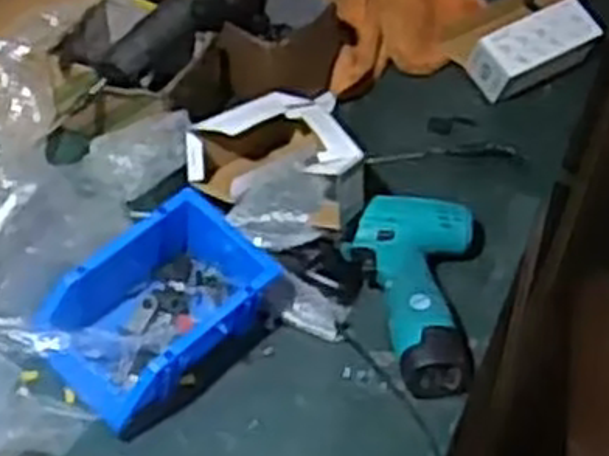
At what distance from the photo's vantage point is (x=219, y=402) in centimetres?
93.0

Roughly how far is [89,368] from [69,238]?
12.9 cm

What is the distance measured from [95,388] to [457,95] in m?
0.52

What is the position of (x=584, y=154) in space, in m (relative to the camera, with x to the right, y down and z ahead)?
(0.498, -0.131, 1.978)

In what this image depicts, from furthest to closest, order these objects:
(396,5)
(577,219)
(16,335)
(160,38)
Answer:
(577,219) > (396,5) > (160,38) > (16,335)

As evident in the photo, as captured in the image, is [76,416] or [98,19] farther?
[98,19]

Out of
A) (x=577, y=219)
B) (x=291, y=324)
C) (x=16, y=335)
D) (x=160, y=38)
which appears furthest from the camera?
(x=577, y=219)

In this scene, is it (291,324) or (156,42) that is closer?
(291,324)

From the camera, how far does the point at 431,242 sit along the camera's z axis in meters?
0.98

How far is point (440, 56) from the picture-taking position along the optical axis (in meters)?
1.21

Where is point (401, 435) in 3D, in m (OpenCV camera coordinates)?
(0.077, 0.165, 0.897)

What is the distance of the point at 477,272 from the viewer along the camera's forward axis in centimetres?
100.6

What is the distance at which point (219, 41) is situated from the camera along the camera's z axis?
109.6 cm

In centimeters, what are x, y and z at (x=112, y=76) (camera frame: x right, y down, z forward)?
(-18.3, -14.5, 105.5)

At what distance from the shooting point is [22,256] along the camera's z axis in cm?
93.0

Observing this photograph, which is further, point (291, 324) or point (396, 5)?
point (396, 5)

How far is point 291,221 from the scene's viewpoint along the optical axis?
999 mm

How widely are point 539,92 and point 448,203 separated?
0.24 m

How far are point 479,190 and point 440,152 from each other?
74 mm

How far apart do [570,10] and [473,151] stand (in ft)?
0.66

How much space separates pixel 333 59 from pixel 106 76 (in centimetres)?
23.9

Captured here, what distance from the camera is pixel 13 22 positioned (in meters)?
1.08

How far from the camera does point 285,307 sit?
3.187ft
